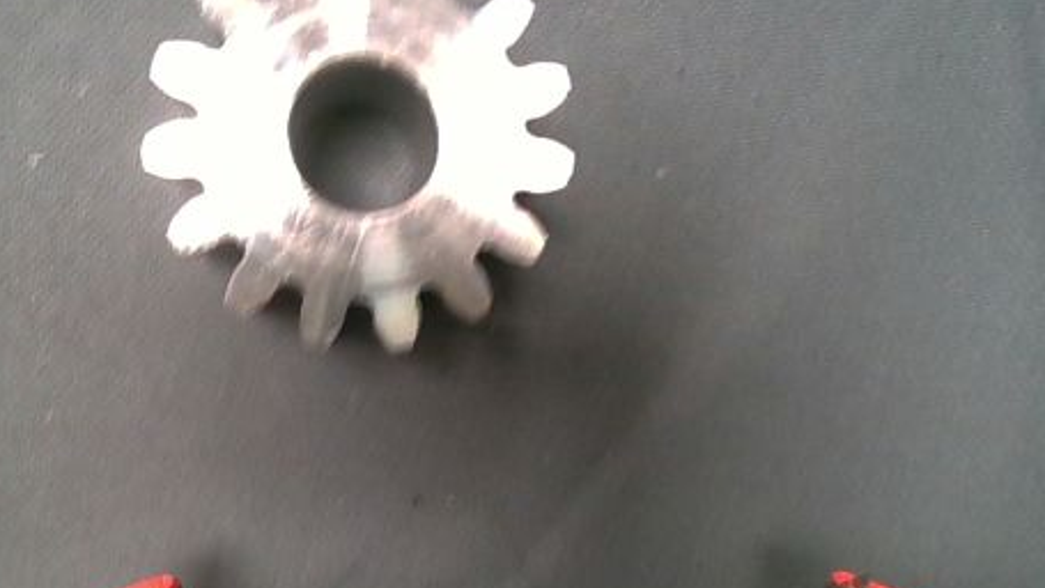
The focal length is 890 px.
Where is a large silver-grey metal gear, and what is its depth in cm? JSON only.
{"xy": [361, 17], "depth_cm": 9.1}
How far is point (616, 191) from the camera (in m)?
0.114
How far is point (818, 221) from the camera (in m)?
0.118
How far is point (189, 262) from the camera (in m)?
0.109
